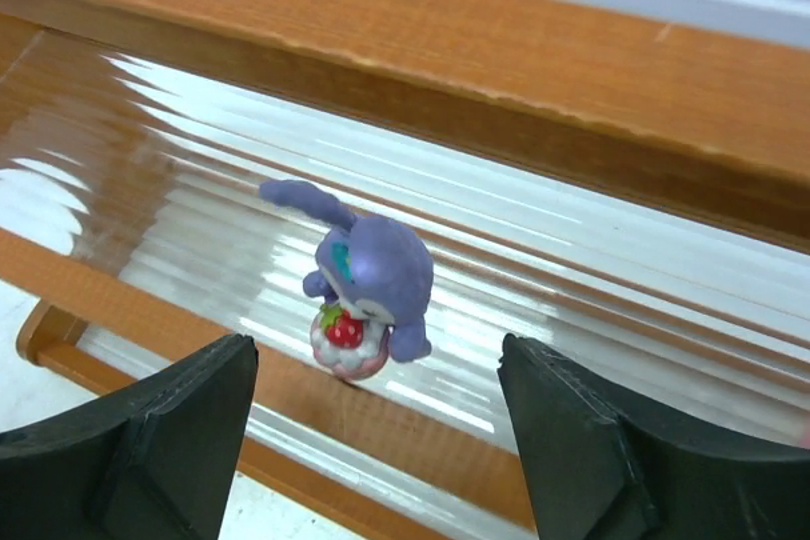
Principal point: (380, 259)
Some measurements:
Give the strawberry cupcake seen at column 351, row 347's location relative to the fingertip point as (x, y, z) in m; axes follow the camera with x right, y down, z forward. (-0.006, 0.009, 0.016)
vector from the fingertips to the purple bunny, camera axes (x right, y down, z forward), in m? (0.002, -0.017, -0.005)
